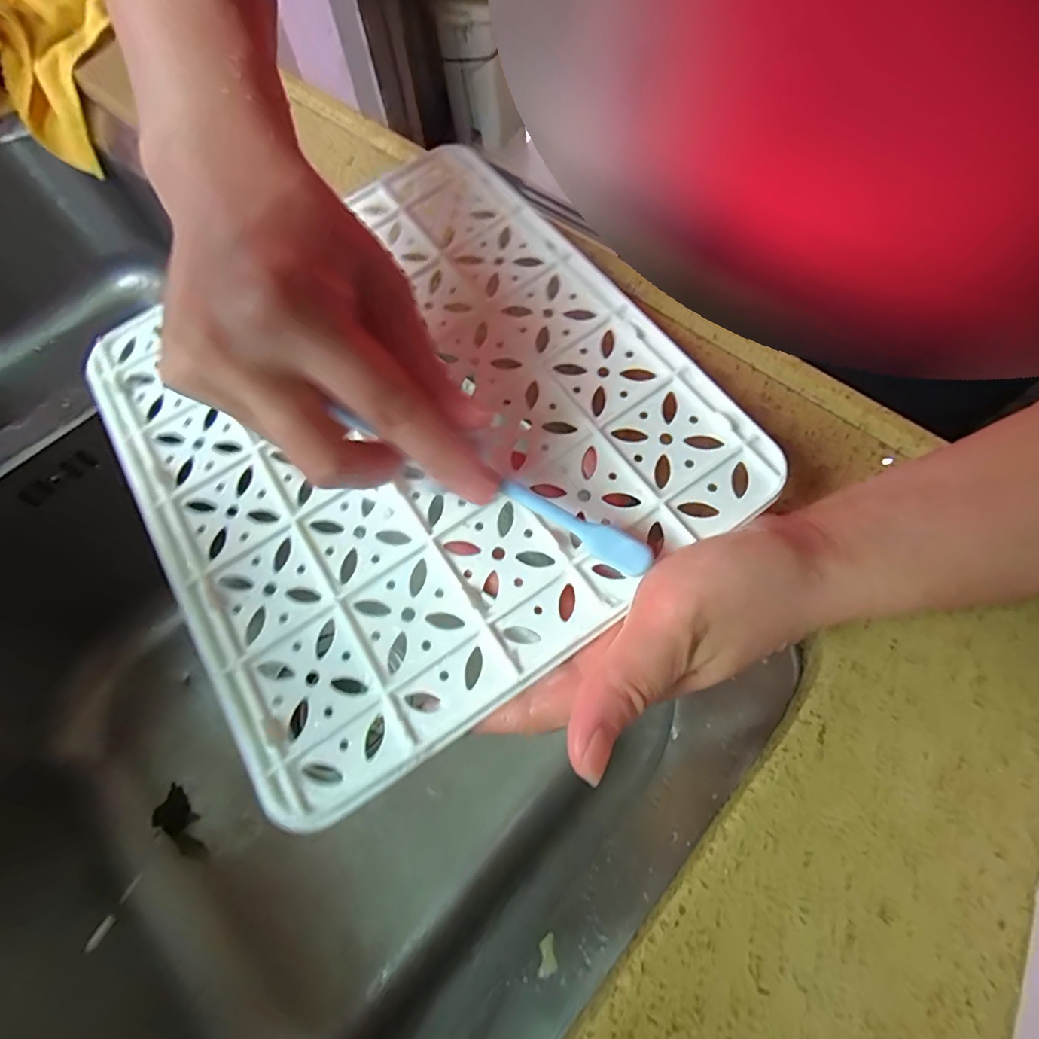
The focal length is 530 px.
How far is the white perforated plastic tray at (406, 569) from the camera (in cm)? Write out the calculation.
Edge pixels: (259, 807), (782, 449)
True size ≈ 26.0 cm
Size in pixels = √((782 - 259)² + (807 - 449)²) = 634 px
Depth = focal length × true size / size in pixels = 530 × 26.0 / 634 = 21.7 cm
